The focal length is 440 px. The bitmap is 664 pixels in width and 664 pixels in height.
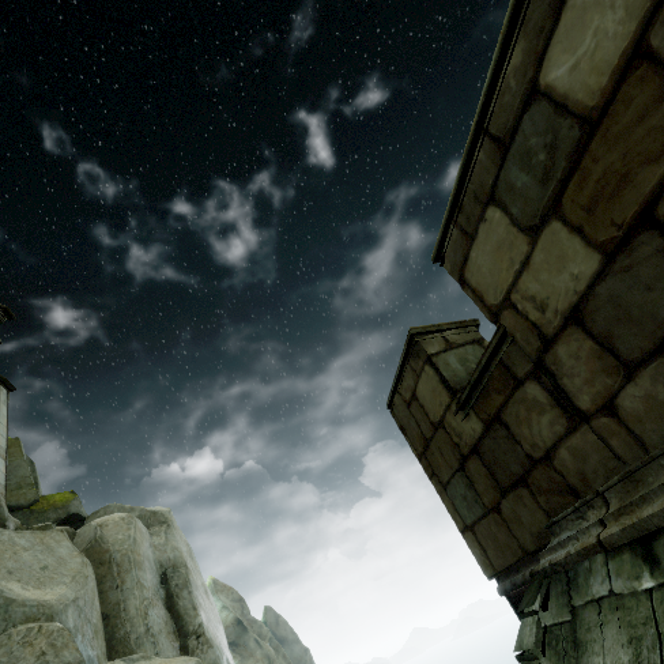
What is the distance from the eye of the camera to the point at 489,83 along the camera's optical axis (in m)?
2.46

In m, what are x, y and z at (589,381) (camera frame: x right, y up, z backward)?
(1.34, -0.27, -2.35)

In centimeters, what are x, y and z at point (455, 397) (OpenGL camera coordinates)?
(101, -56, -365)

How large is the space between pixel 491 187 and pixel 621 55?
879 mm

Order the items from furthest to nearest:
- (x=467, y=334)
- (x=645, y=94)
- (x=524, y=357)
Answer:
1. (x=467, y=334)
2. (x=524, y=357)
3. (x=645, y=94)

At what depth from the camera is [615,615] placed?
6.68 ft

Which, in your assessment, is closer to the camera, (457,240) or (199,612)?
(457,240)

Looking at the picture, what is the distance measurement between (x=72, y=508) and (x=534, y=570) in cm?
2228

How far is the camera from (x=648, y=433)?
6.94ft

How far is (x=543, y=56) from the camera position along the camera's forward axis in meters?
2.15

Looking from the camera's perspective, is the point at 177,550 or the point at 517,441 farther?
the point at 177,550

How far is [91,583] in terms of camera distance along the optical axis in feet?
36.0

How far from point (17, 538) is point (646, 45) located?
14.5m

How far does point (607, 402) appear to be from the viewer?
2297 millimetres

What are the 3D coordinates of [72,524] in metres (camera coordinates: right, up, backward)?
(-12.24, -9.12, -19.32)

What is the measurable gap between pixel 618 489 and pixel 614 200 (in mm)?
1439

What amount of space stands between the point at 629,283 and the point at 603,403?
0.65 metres

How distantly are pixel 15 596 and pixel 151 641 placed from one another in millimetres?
5408

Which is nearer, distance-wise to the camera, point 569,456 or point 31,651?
point 569,456

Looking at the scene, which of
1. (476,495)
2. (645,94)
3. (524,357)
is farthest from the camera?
(476,495)

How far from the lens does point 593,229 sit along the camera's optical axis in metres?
2.12

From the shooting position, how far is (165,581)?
1501 centimetres

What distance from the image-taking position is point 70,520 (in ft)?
62.8
